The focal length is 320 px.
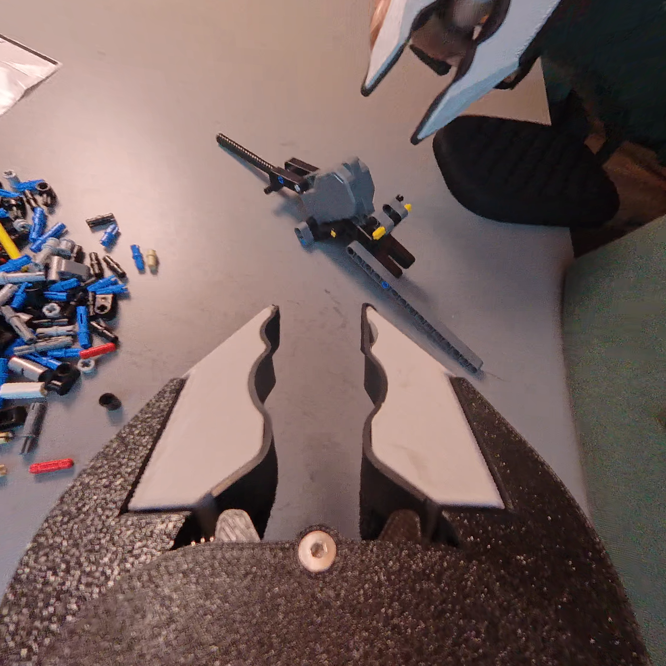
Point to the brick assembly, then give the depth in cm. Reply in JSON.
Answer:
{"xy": [341, 202], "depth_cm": 20.9}

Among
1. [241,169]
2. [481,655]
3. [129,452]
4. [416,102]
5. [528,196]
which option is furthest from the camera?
[416,102]

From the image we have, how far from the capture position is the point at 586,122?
0.551m

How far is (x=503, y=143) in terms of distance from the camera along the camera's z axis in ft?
1.026

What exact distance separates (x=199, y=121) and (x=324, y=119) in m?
0.111

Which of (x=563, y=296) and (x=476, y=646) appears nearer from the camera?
(x=476, y=646)

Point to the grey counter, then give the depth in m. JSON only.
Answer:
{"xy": [191, 84], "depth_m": 0.287}

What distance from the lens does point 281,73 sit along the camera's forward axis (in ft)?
1.066

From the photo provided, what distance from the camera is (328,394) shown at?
0.626 ft

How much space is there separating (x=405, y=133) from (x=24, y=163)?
30.6cm

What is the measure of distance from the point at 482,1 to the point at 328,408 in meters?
0.260

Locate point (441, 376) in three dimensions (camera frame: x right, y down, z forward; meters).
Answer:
(0.032, 0.013, 0.096)

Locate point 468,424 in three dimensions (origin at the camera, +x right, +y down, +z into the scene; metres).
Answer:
(0.033, 0.023, 0.080)

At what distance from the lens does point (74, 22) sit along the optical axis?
29.0 cm

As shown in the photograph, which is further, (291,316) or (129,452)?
(291,316)

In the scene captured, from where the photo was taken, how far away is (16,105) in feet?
0.771

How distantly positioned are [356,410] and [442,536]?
0.126m

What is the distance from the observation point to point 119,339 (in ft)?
0.583

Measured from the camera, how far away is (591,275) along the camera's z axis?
0.851 feet
